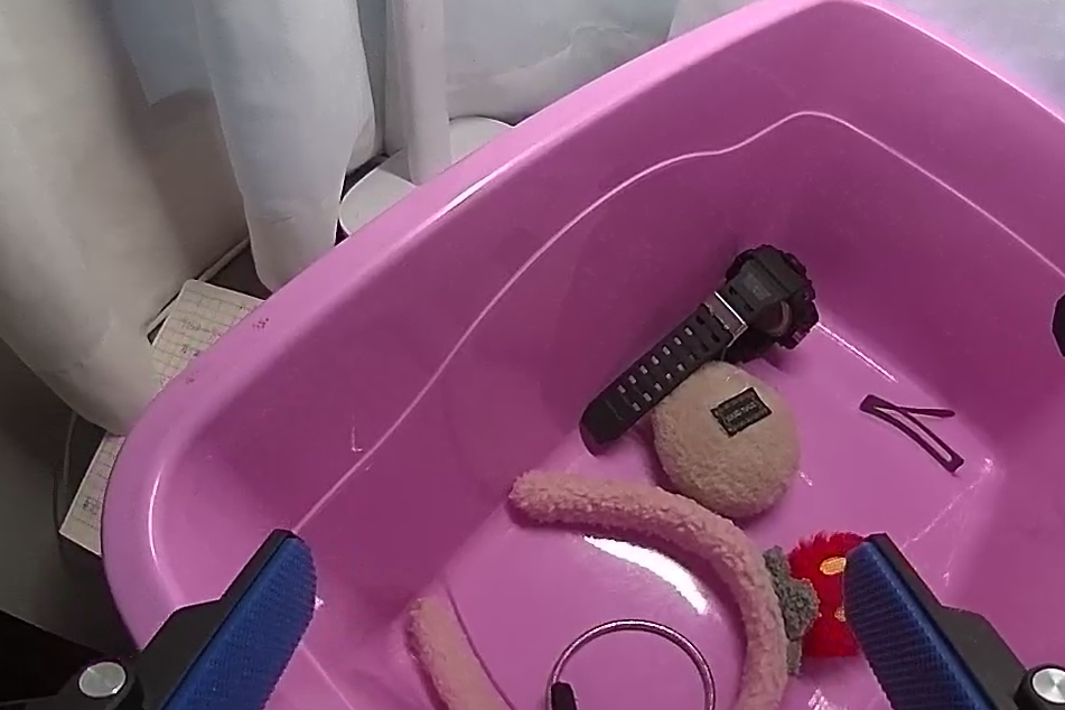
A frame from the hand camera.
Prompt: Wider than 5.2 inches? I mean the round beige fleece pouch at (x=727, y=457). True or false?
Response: False

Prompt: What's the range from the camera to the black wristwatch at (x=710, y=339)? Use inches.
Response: 12.5 inches

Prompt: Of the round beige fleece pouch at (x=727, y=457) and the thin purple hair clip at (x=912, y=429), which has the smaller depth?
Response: The round beige fleece pouch

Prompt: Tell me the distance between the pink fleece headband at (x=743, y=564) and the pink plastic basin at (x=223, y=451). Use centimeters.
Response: 21.5 centimeters

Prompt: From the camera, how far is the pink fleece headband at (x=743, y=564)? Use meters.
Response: 0.277 meters

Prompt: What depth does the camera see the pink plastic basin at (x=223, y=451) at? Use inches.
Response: 5.5 inches

